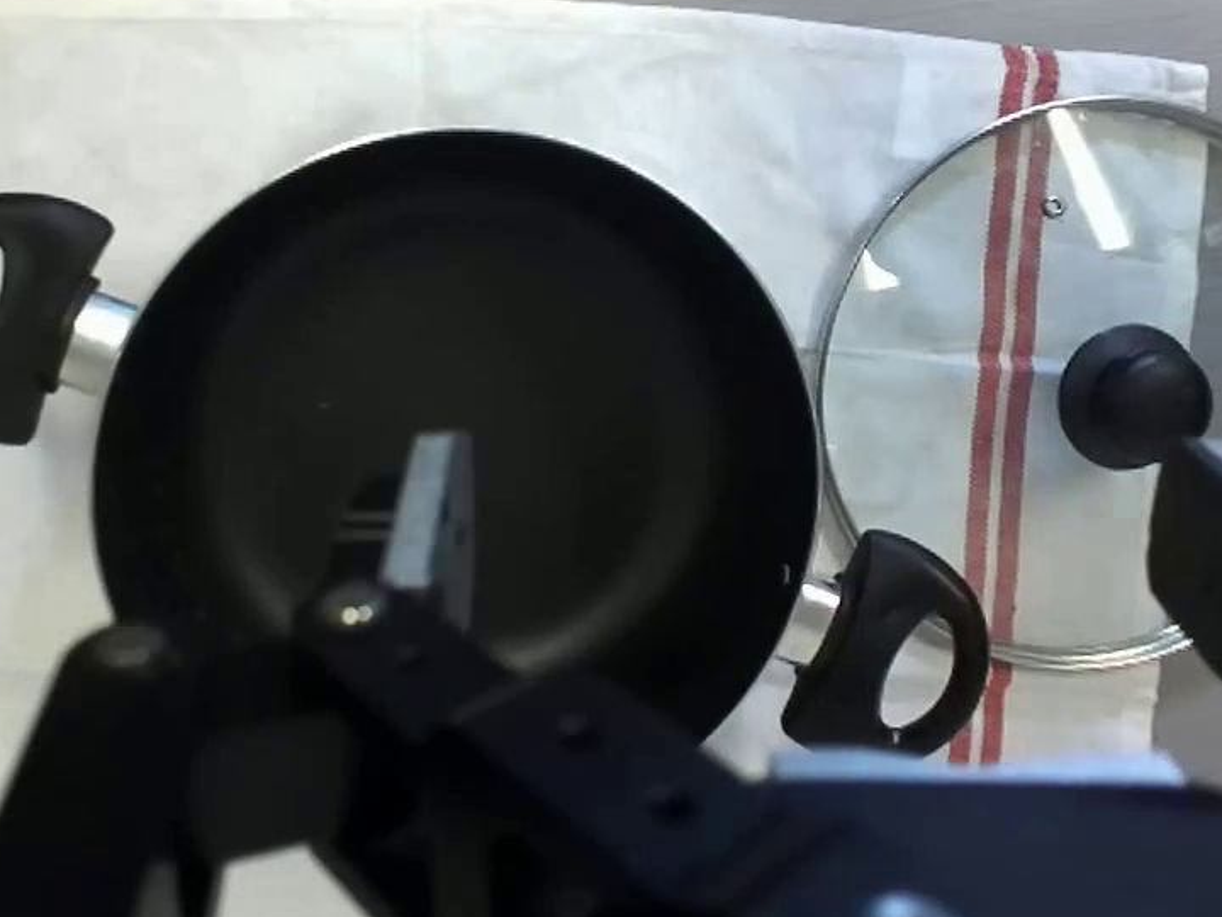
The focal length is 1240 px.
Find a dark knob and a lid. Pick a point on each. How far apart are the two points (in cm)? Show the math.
Dark knob: at (1132, 377), depth ≈ 51.4 cm
Lid: at (1102, 304), depth ≈ 53.9 cm
Difference across the image ≈ 3.1 cm
Depth difference = 53.9 - 51.4 = 2.5 cm
Straight-line distance = √(difference across the image² + depth difference²) = √(3.1² + 2.5²) = 4.0 cm
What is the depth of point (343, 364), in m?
0.516
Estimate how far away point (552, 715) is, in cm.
9.6
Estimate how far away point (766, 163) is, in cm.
52.5
